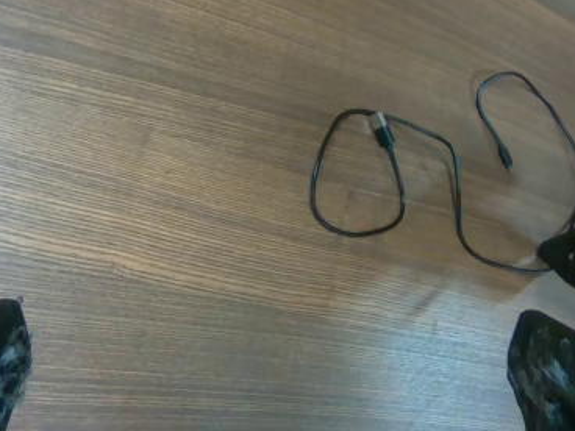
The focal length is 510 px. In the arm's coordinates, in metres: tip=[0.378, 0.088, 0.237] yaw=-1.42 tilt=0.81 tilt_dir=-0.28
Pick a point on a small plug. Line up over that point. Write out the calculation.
Small plug: pixel (377, 119)
Where the gripper would land: (113, 296)
Error right in the image ≈ 0.206 m
Error up in the image ≈ 0.148 m
Image right, in the arm's axes = (cos(yaw), sin(yaw)) = (cos(-1.42), sin(-1.42)) = (0.150, -0.989)
Image up, in the arm's axes = (-sin(yaw), cos(yaw)) = (0.989, 0.150)
Move = error right · image right + error up · image up = 0.206 · (0.150, -0.989) + 0.148 · (0.989, 0.150) = (0.177, -0.182) m
Target = tip + move = (0.378, 0.088) + (0.177, -0.182) = (0.555, -0.094) m
Length of the move = √(0.177² + (-0.182)²) = 0.254 m
Already lined up (within 0.02 m)? 0.254 ≥ 0.02, so no
